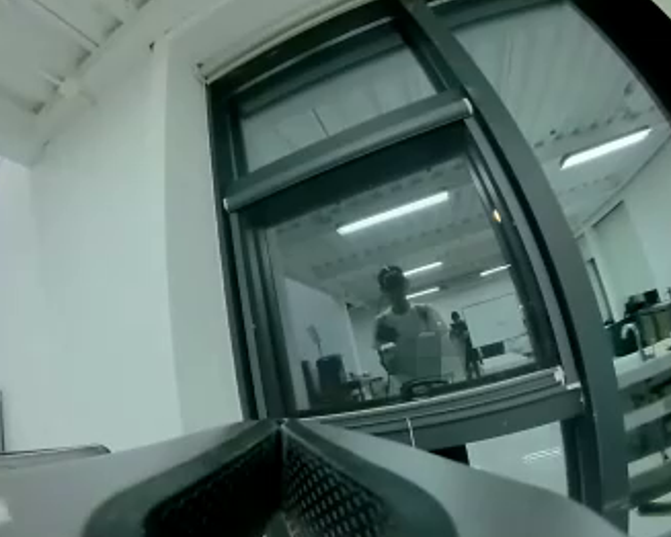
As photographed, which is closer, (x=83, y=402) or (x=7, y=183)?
(x=83, y=402)

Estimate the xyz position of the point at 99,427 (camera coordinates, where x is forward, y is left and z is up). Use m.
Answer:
(0.639, 0.634, -0.444)

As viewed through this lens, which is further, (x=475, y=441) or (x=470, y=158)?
(x=470, y=158)

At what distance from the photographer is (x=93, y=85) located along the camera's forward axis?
1.04 meters

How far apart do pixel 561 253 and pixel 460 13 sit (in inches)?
40.42

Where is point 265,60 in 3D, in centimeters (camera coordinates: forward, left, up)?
(111.9, 26.4, 86.7)

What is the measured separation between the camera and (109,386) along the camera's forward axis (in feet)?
2.14

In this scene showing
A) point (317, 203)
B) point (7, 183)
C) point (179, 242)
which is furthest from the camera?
point (7, 183)

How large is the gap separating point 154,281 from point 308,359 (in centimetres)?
47.0

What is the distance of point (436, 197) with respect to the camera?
2.763 ft

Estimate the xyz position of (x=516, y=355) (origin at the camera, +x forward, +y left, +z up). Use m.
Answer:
(0.692, -0.437, -0.204)

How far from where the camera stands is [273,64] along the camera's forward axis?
114.5 cm

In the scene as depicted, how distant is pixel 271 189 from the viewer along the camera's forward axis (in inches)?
35.33

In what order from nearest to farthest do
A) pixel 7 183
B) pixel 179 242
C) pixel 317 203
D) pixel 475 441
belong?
pixel 475 441
pixel 179 242
pixel 317 203
pixel 7 183

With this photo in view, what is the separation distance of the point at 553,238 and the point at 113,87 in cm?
166.4

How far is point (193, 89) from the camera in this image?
1.02m

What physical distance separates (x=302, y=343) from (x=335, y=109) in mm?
898

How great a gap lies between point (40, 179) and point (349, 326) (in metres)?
1.66

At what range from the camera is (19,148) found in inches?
42.80

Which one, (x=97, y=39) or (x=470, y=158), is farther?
(x=97, y=39)

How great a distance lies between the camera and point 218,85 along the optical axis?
1.16 meters

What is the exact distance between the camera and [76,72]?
1.03m

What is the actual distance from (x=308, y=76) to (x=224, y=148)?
1.614 feet
